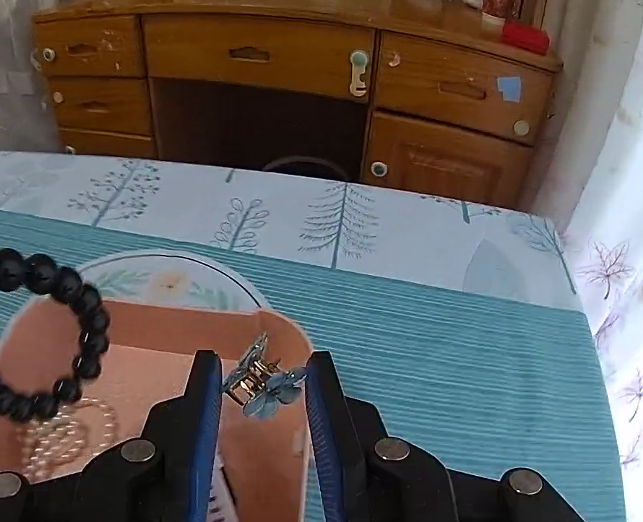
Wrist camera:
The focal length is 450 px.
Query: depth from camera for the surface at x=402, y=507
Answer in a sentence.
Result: From the lens, the surface at x=402, y=507 is about 6.5 cm away.
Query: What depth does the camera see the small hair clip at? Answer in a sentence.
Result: The camera is separated from the small hair clip by 13.2 cm.
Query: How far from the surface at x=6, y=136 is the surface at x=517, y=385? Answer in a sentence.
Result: The real-world distance between the surface at x=517, y=385 and the surface at x=6, y=136 is approximately 129.5 cm.
